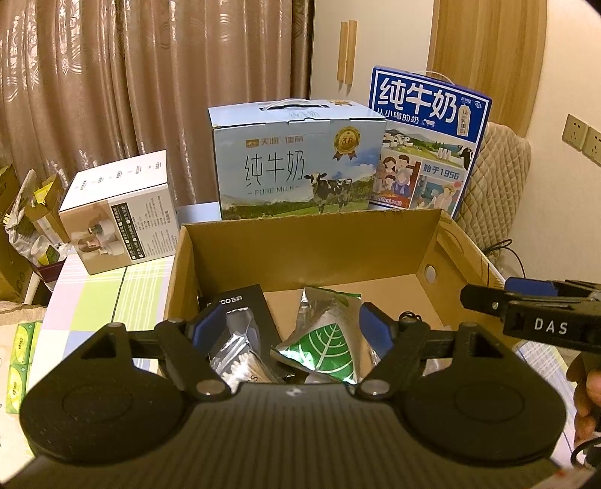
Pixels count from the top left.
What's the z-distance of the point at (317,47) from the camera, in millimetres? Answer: 980 mm
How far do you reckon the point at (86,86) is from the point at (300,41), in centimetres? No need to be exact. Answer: 100 cm
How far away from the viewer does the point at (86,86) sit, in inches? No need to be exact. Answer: 34 in
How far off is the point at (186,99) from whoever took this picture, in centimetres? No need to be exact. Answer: 109 cm
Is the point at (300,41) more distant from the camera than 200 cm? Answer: No
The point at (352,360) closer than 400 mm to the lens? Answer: Yes
